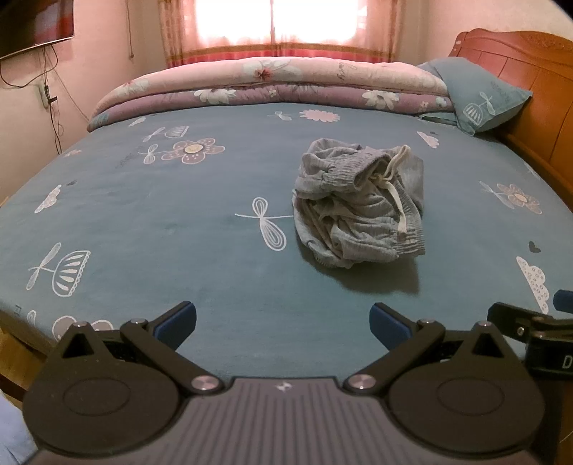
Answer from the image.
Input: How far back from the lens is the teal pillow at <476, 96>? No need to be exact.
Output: 79 cm
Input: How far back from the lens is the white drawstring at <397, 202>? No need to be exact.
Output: 32 cm
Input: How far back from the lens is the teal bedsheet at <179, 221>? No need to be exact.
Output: 44 cm
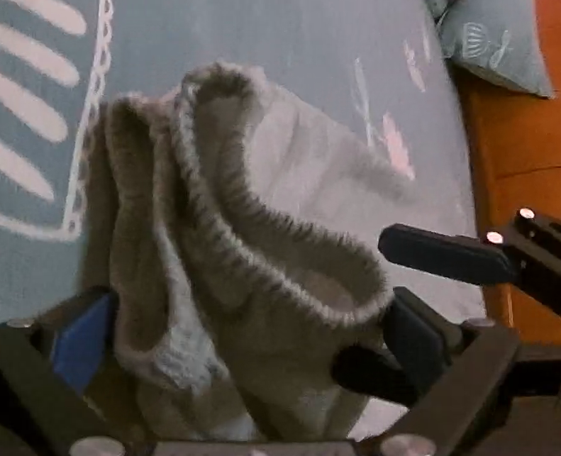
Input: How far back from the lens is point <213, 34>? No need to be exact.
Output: 21 cm
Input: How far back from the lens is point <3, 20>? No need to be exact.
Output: 11 cm
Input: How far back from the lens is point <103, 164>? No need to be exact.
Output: 14 cm
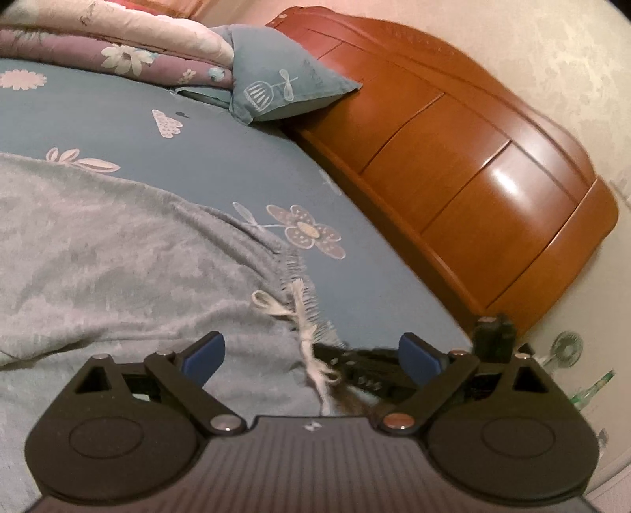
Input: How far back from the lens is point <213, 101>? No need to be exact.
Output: 76 cm
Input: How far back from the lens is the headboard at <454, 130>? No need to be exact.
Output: 67 cm
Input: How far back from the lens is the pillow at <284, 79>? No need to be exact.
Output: 76 cm
